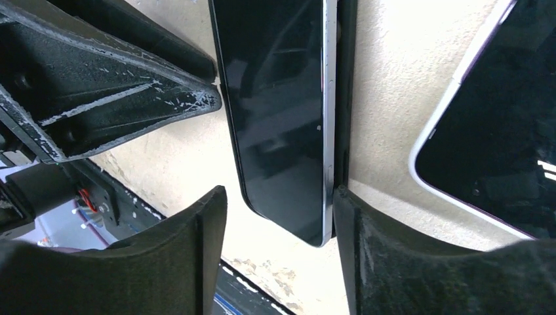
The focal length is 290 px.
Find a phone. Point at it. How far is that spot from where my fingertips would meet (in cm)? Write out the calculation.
Where the fingertips would meet: pixel (280, 191), depth ≈ 15.0 cm
Phone: pixel (483, 157), depth ≈ 10.7 cm
Ahead = object depth − fingertip depth = 10.7 − 15.0 = -4.3 cm
Right of the fingertips ≈ 7.8 cm
Down from the fingertips ≈ -1.7 cm
Distance = √(ahead² + right² + down²) = √((-4.3)² + 7.8² + (-1.7)²) = 9.1 cm
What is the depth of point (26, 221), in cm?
34.2
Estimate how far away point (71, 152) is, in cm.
13.4
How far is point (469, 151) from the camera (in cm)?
10.9
